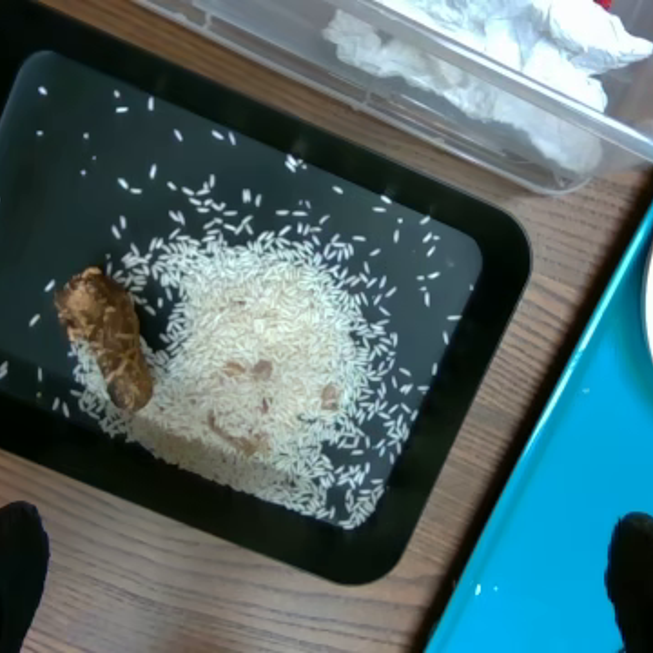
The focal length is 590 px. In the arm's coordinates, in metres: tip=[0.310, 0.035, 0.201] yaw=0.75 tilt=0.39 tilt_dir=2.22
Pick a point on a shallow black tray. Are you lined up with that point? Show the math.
Shallow black tray: pixel (4, 29)
Spot straight below the gripper: (311, 368)
Gap right in the picture: about -0.138 m
Gap up in the picture: about 0.154 m
Picture right, in the arm's axes = (cos(yaw), sin(yaw)) = (cos(0.75), sin(0.75)) = (0.732, 0.682)
Picture up, in the arm's axes = (-sin(yaw), cos(yaw)) = (-0.682, 0.732)
Move = gap right * picture right + gap up * picture up = -0.138 * (0.732, 0.682) + 0.154 * (-0.682, 0.732) = (-0.206, 0.019) m
New position = tip + move = (0.310, 0.035) + (-0.206, 0.019) = (0.104, 0.054) m
Distance to move = sqrt((-0.206)^2 + 0.019^2) = 0.207 m
Lined up (within 0.02 m)? 0.207 >= 0.02, so no
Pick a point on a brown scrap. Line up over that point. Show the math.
Brown scrap: pixel (93, 300)
Spot straight below the gripper: (311, 368)
Gap right in the picture: about -0.101 m
Gap up in the picture: about 0.034 m
Picture right, in the arm's axes = (cos(yaw), sin(yaw)) = (cos(0.75), sin(0.75)) = (0.732, 0.682)
Picture up, in the arm's axes = (-sin(yaw), cos(yaw)) = (-0.682, 0.732)
Move = gap right * picture right + gap up * picture up = -0.101 * (0.732, 0.682) + 0.034 * (-0.682, 0.732) = (-0.097, -0.044) m
New position = tip + move = (0.310, 0.035) + (-0.097, -0.044) = (0.213, -0.009) m
Distance to move = sqrt((-0.097)^2 + (-0.044)^2) = 0.107 m
Lined up before the move (within 0.02 m)? 0.107 >= 0.02, so no
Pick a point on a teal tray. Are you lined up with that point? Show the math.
Teal tray: pixel (615, 461)
Spot straight below the gripper: (311, 368)
Gap right in the picture: about 0.160 m
Gap up in the picture: about -0.050 m
Picture right, in the arm's axes = (cos(yaw), sin(yaw)) = (cos(0.75), sin(0.75)) = (0.732, 0.682)
Picture up, in the arm's axes = (-sin(yaw), cos(yaw)) = (-0.682, 0.732)
Move = gap right * picture right + gap up * picture up = 0.160 * (0.732, 0.682) + (-0.050) * (-0.682, 0.732) = (0.151, 0.073) m
New position = tip + move = (0.310, 0.035) + (0.151, 0.073) = (0.461, 0.108) m
Distance to move = sqrt(0.151^2 + 0.073^2) = 0.168 m
Lined up (within 0.02 m)? 0.168 >= 0.02, so no
